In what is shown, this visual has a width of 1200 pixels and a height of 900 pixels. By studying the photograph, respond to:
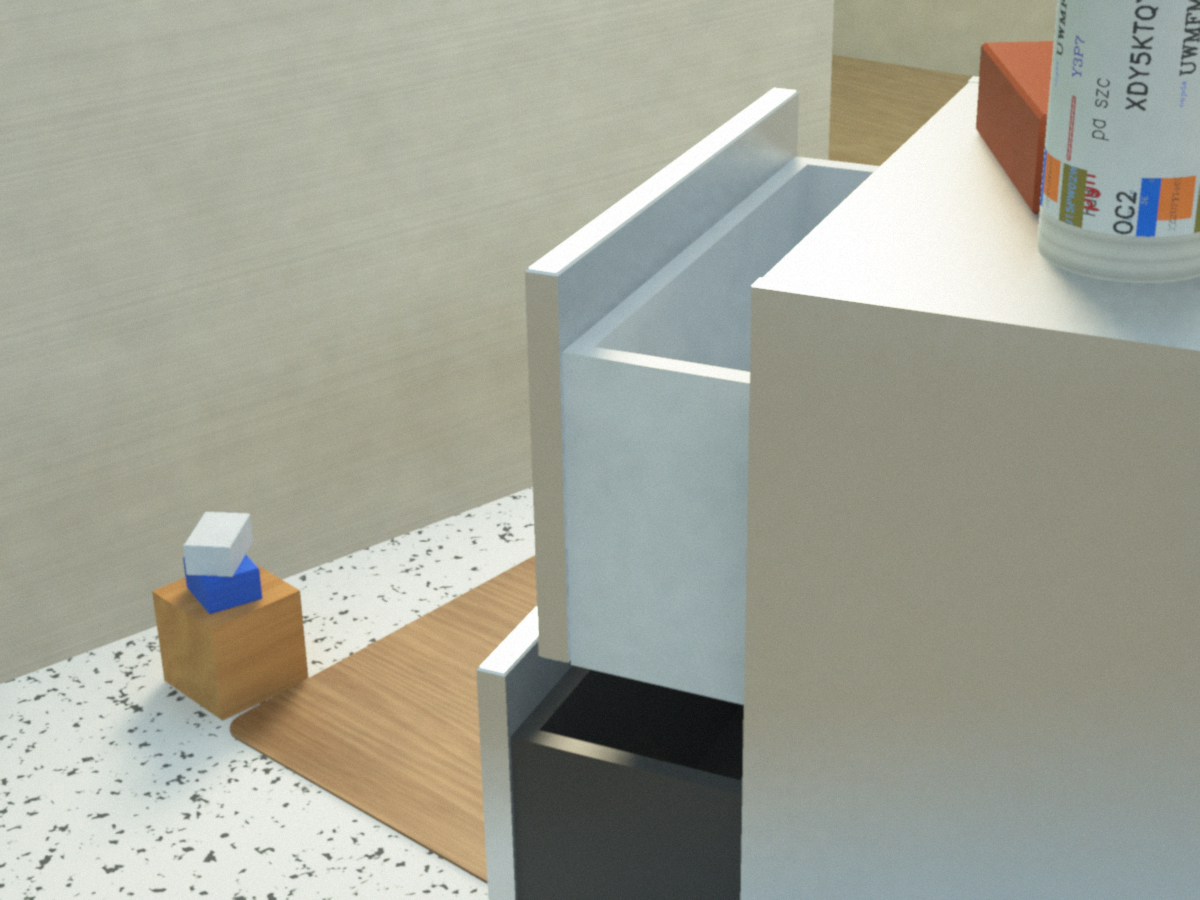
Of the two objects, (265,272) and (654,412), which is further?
(265,272)

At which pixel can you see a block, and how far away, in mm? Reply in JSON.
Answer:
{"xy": [218, 544], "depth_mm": 966}

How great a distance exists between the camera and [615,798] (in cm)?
72.5

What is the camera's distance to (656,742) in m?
0.863

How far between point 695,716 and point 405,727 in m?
0.157

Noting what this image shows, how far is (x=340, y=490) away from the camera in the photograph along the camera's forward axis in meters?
1.349

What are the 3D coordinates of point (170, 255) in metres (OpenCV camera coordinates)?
(-0.264, -0.120, 1.204)

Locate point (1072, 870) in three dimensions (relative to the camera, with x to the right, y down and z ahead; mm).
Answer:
(154, 137, 637)

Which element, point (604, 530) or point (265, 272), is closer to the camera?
point (604, 530)

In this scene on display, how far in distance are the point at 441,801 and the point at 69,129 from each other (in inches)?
18.65

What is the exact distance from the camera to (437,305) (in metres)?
1.348

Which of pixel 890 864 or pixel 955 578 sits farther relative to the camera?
pixel 890 864

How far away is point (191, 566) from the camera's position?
97.1 cm

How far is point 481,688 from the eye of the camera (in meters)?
0.729

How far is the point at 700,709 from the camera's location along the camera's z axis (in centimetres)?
91.1

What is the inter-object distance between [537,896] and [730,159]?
29.8cm

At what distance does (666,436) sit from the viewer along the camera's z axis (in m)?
0.651

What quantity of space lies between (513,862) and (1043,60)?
36.0cm
